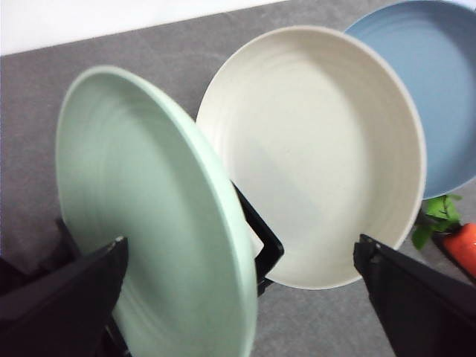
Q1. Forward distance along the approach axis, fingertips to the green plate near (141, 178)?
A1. 3.5 inches.

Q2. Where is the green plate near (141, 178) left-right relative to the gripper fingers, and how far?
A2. 2.6 inches left.

